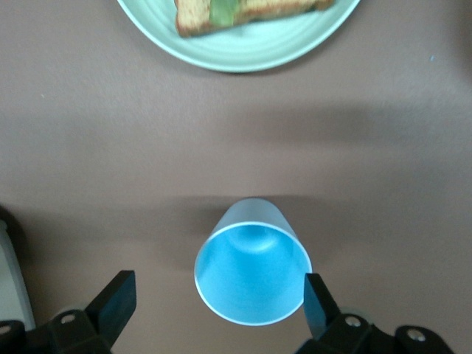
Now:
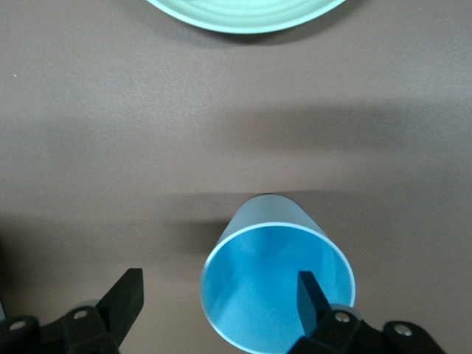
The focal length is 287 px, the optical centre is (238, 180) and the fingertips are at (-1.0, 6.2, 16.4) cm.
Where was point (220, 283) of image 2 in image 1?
[210, 268]
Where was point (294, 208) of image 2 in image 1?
[274, 211]
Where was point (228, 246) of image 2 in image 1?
[217, 239]
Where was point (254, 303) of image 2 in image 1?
[237, 285]
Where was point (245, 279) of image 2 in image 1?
[231, 266]
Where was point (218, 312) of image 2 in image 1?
[208, 290]
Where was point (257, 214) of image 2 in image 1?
[242, 214]
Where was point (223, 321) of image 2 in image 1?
[212, 297]
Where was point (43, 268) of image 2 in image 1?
[56, 247]
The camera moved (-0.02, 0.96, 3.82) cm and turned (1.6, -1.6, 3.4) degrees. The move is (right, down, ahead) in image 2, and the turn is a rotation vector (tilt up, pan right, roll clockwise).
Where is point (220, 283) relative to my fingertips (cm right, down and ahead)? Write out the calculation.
Same point in image 1: (210, 268)
Lens distortion: small
Without the rotation = (210, 268) rotated by (-1.6, 1.6, -3.4) degrees = (223, 278)
Parallax in y = 278 − 283 = -5 px, too small to triangulate
Depth ≈ 17.2 cm
Right of the camera = (x − centre x) × depth / focal length = (220 − 238) × 17.2 / 287 = -1.1 cm
Down from the camera = (y − centre y) × depth / focal length = (283 − 180) × 17.2 / 287 = 6.2 cm
Offset = (right, down, depth) − fingertips = (-1.1, 6.2, 17.2) − (-1.0, 6.2, 16.4) = (-0.1, 0.0, 0.8) cm
Is that point where the fingertips would close? maybe
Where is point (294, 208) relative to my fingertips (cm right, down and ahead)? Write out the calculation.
Same point in image 1: (274, 211)
Lens distortion: small
Without the rotation = (274, 211) rotated by (-1.6, 1.6, -3.4) degrees = (284, 217)
Parallax in x = 284 − 294 = -10 px
Pixels from centre = 284 − 238 = 46 px
Depth = (focal length × move right − pixels from centre × move ahead) / parallax = (287 × (-0.02) − 46 × 3.82) / (-10) = (-5.74 − 175.72) / (-10) = -181.46 / (-10) = 18.1 cm
Right of the camera = (x − centre x) × depth / focal length = (294 − 238) × 18.1 / 287 = 3.5 cm
Down from the camera = (y − centre y) × depth / focal length = (208 − 180) × 18.1 / 287 = 1.8 cm
Offset = (right, down, depth) − fingertips = (3.5, 1.8, 18.1) − (-1.0, 6.2, 16.4) = (4.5, -4.4, 1.7) cm
Is that point where the fingertips would close? no
